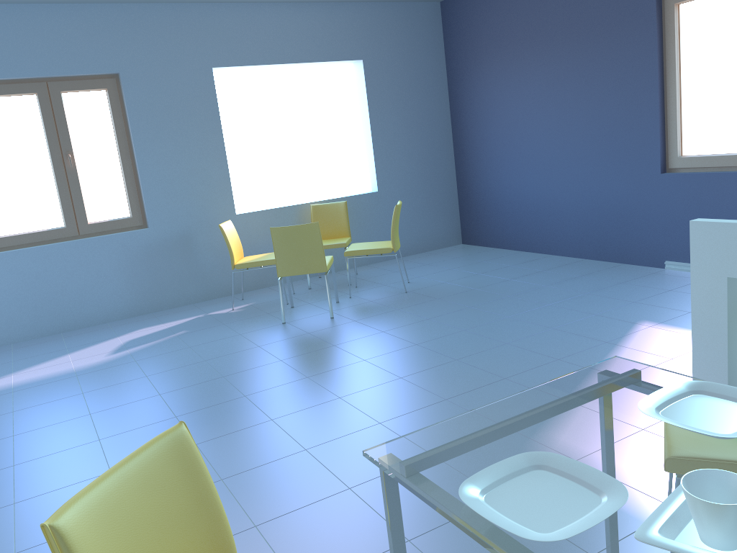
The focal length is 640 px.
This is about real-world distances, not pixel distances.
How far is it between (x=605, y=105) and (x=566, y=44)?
640 millimetres

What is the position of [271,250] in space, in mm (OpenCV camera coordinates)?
(-897, -243, 5911)

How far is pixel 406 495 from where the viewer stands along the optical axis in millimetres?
2173

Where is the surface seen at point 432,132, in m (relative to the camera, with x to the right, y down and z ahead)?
(0.67, -1.49, 6.62)

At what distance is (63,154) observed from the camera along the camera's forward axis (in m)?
5.03

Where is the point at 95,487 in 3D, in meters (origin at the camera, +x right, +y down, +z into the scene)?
(-0.44, 0.34, 1.03)

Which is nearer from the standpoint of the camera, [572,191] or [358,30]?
[572,191]

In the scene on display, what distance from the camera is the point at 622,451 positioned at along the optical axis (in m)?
1.14

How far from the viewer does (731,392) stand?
4.21ft

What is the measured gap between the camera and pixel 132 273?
5.34m

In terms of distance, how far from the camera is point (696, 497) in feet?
2.75

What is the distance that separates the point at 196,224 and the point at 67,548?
4.82 meters

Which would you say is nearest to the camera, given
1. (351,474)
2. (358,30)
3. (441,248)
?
(351,474)

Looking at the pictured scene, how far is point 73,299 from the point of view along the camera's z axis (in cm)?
514

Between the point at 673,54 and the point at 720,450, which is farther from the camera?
the point at 673,54

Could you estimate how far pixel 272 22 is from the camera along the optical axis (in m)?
5.66

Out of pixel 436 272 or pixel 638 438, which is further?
pixel 436 272

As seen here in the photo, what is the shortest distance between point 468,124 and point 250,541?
206 inches

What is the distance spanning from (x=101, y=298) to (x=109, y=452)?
107 inches

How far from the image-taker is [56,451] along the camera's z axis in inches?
113

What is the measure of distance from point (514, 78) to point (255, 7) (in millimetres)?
2385

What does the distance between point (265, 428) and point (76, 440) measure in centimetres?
91

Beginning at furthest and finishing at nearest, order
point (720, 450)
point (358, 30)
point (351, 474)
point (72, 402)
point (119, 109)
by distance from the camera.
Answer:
point (358, 30), point (119, 109), point (72, 402), point (351, 474), point (720, 450)
